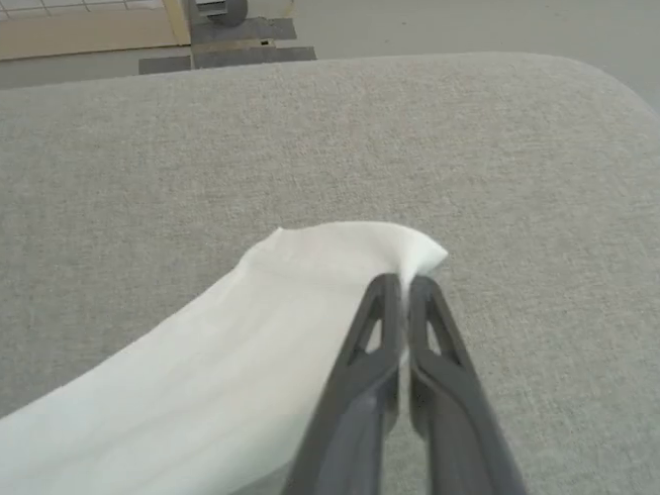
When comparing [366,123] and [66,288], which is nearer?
[66,288]

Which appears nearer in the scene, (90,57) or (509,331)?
(509,331)

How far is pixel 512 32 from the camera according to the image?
854 millimetres

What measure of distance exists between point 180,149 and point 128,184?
29 mm

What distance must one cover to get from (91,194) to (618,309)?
0.747ft

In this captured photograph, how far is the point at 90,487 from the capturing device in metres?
0.16

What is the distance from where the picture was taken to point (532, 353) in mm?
185

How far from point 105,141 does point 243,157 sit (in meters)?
0.07

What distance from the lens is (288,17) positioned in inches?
33.83

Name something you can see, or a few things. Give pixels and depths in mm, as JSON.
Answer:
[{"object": "sleeve", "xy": [143, 407], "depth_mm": 162}]

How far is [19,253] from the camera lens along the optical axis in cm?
20.8

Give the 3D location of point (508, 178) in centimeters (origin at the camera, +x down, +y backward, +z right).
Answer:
(-3.2, -22.3, 8.3)

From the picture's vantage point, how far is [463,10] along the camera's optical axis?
885mm

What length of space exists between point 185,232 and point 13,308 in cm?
6.6

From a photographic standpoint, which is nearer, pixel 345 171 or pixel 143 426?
pixel 143 426

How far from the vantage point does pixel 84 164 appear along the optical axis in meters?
0.24

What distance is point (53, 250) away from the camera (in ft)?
0.69

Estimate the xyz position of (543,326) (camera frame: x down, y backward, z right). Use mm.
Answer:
(32, -192, 85)
